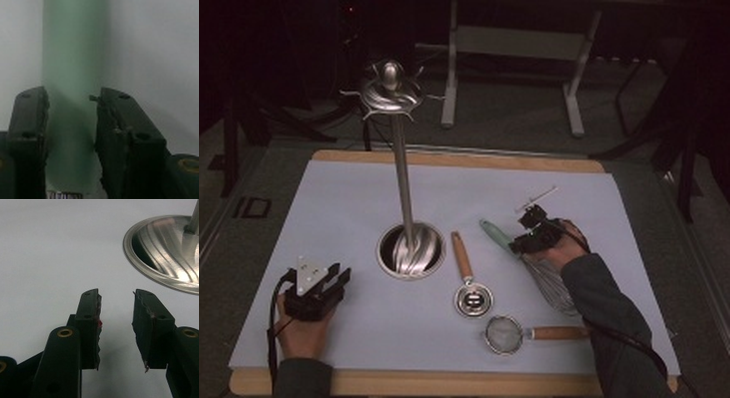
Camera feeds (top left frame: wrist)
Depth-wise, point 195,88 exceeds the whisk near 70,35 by 0.036 meters.
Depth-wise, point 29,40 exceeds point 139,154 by 0.064 meters.
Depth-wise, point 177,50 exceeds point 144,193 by 0.066 meters.
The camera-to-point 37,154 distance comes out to 0.074 meters.
